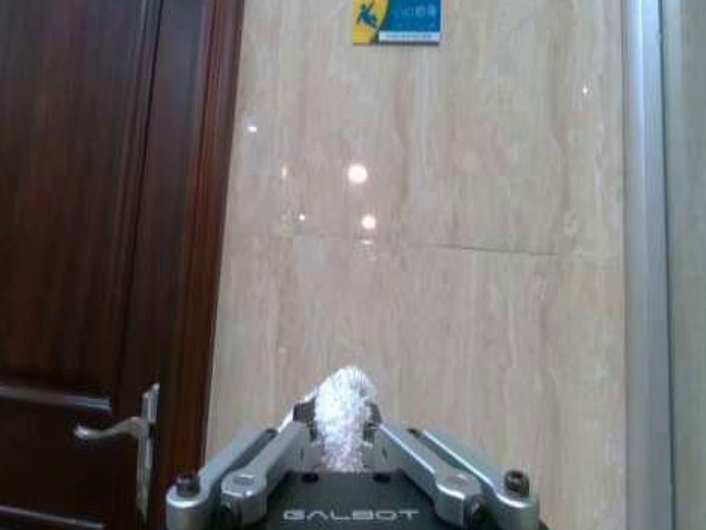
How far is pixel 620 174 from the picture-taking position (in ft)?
2.112

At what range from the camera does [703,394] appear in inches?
23.49

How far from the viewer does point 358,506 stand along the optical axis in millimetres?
139

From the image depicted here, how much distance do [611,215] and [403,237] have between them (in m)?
0.257

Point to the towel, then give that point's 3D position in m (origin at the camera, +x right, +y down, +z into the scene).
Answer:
(344, 417), at (-0.003, 0.046, 0.199)

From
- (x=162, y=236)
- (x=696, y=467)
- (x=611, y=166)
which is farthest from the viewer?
(x=162, y=236)

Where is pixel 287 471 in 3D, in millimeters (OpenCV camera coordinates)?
(-21, 50, 158)

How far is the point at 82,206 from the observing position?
30.79 inches

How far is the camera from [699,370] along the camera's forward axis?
60.0cm

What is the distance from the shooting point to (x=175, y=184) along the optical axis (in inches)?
30.51

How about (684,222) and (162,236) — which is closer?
(684,222)

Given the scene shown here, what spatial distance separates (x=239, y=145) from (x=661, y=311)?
1.775 ft

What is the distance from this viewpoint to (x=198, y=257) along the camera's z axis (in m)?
0.641

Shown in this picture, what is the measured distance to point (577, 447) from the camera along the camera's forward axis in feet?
1.990

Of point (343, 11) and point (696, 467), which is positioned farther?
point (343, 11)

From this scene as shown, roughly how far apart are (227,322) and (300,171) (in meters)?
0.182

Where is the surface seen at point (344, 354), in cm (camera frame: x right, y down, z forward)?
(-1.1, 8.5, 63.4)

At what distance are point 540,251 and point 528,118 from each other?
0.433 feet
